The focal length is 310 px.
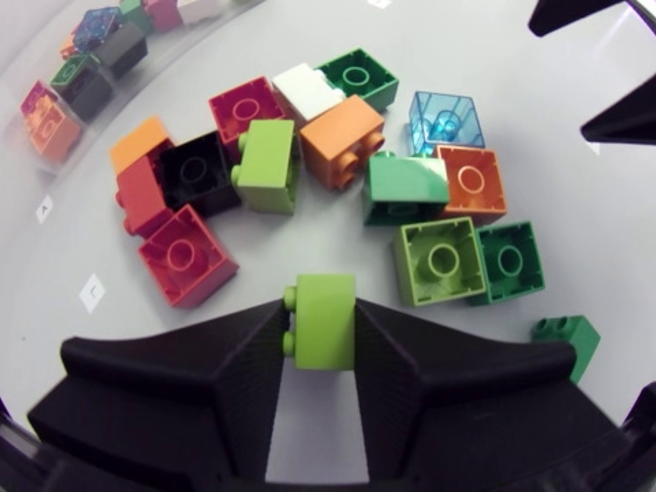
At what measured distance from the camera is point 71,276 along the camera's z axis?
137mm

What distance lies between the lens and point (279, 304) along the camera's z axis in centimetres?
9.5

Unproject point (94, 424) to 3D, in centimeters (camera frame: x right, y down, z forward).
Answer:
(-3.7, 3.0, 3.3)

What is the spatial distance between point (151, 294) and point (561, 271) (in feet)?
0.708

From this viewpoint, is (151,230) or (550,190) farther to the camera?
(550,190)

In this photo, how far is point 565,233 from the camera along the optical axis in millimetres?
140

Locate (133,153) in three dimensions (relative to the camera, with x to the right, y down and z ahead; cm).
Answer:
(-9.1, -4.2, 12.0)

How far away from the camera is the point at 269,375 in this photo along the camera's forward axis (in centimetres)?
7.9

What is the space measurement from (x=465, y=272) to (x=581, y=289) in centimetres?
9.0

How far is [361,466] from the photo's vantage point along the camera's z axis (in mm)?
116

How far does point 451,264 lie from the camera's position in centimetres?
11.9

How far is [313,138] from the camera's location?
0.118 m

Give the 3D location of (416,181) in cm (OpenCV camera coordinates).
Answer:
(3.4, -2.5, 11.4)

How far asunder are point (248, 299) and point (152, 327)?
0.053 m

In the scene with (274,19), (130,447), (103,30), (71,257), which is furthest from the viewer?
(274,19)

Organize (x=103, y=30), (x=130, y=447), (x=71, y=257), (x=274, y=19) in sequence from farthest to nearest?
(x=274, y=19) → (x=71, y=257) → (x=103, y=30) → (x=130, y=447)

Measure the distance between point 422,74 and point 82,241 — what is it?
0.232m

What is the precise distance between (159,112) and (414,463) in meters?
0.208

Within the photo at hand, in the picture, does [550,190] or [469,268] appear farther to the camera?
[550,190]

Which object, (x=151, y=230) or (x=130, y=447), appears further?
(x=151, y=230)

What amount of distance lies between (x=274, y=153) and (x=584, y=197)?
186mm

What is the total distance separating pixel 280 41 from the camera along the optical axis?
17.3cm

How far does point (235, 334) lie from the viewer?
2.51 inches
